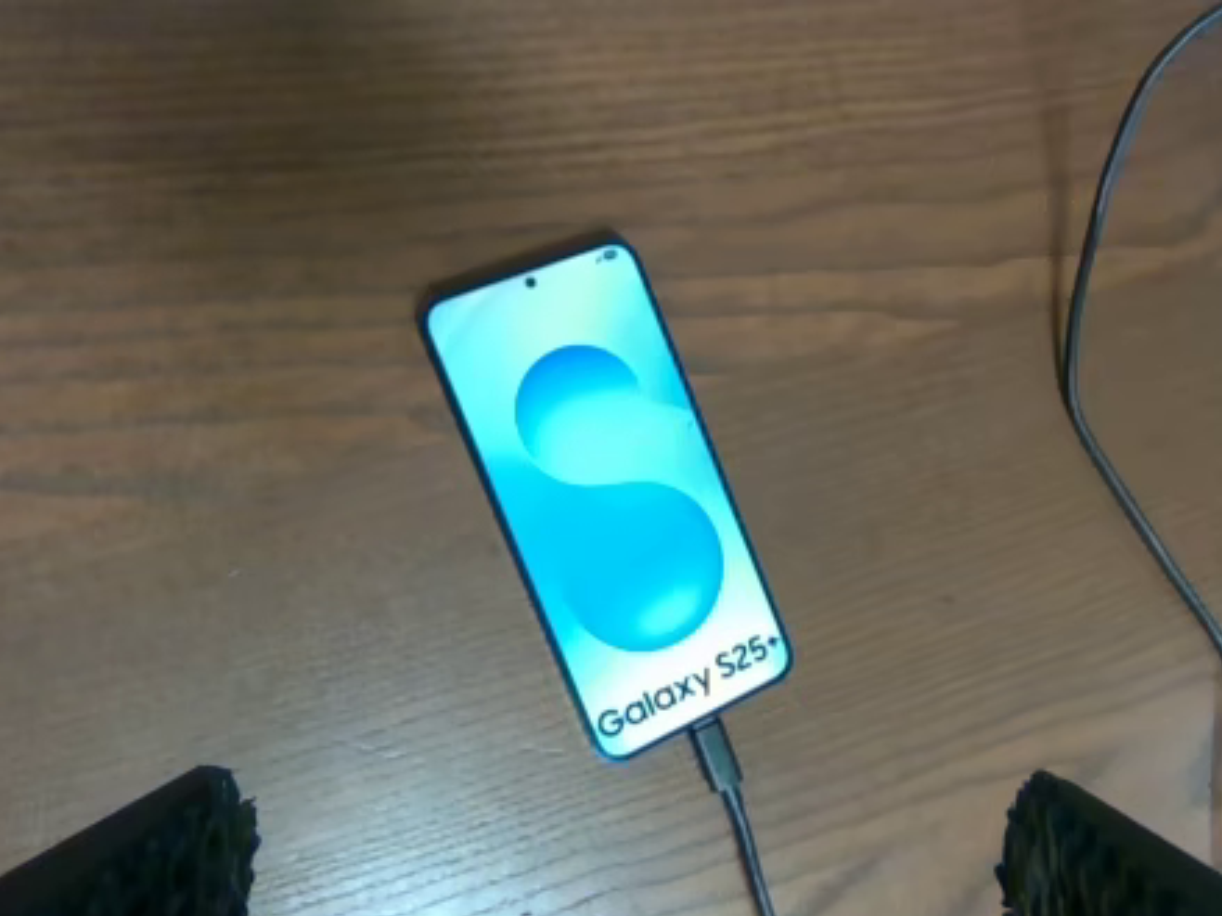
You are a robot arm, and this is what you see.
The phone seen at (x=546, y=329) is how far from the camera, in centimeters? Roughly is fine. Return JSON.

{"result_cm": 29}

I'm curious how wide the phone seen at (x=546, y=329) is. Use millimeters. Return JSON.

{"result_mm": 74}

